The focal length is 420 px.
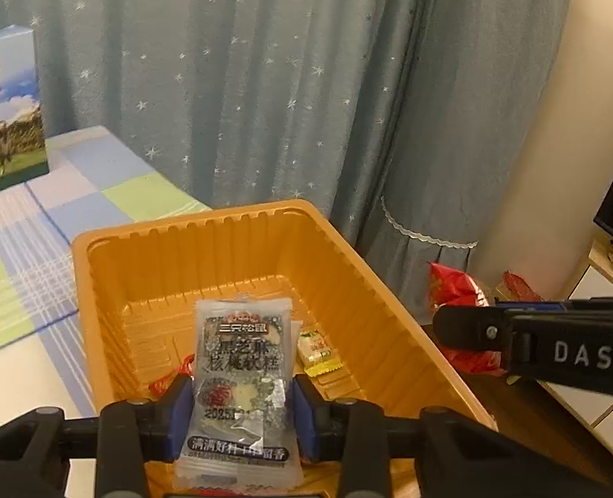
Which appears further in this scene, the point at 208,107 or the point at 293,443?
the point at 208,107

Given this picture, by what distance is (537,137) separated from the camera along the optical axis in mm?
1225

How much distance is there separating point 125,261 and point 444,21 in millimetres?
1045

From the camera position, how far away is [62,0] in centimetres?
50.3

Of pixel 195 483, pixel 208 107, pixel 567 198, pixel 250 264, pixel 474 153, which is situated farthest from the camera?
pixel 567 198

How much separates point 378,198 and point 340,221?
0.523 feet

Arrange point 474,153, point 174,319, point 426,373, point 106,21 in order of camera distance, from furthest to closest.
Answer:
point 474,153 > point 106,21 > point 174,319 > point 426,373

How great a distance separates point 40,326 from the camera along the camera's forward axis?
288mm

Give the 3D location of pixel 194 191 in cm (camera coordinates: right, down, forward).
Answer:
(-28.4, -15.0, 103.0)

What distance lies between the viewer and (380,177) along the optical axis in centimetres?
145.7

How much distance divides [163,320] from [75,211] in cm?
19.9

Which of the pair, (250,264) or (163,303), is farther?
(250,264)

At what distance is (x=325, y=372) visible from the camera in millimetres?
310

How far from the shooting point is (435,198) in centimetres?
118.5

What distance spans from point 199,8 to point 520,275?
1.386m

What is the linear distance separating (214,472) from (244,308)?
0.067m

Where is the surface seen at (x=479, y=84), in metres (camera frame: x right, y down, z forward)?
(0.464, -0.433, 0.964)

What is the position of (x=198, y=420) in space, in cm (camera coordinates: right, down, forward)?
(-3.7, 6.0, 13.3)

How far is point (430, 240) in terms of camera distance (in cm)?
126.2

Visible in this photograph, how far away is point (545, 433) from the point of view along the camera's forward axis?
1.145 meters

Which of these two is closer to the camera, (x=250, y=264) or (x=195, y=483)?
(x=195, y=483)

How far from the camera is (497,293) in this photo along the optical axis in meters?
1.281

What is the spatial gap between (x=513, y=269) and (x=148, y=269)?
147.0 cm
